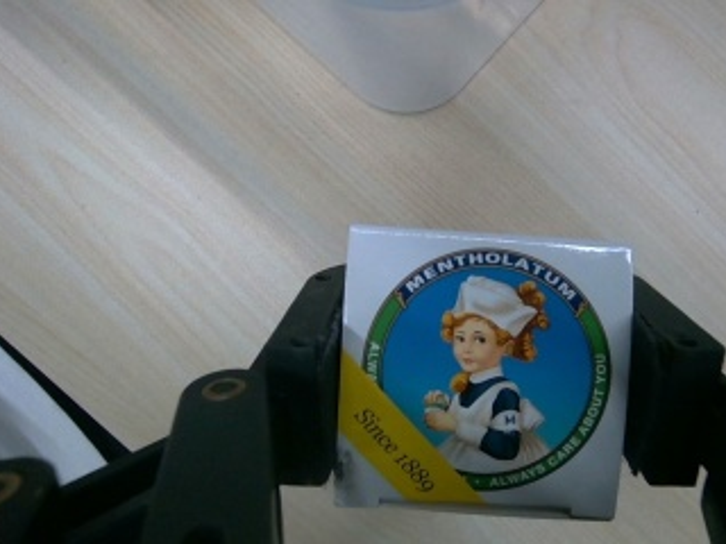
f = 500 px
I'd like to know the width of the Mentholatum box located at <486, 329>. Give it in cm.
About 4.7 cm.

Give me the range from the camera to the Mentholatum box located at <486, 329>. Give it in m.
About 0.080 m.

